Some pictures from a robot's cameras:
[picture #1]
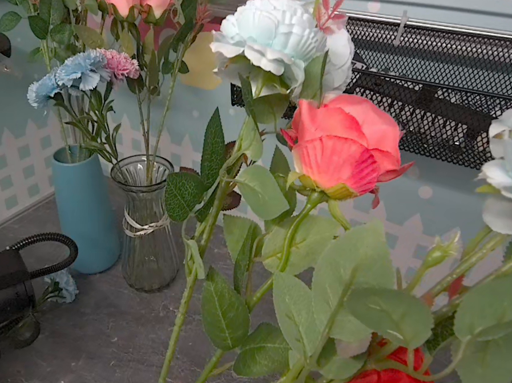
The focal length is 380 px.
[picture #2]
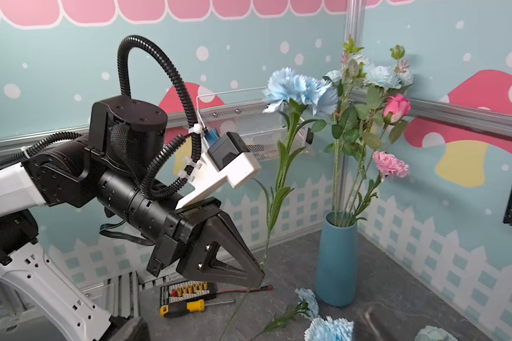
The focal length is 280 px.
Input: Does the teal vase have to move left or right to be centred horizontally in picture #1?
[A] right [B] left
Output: [A]
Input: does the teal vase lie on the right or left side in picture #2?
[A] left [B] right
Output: [B]
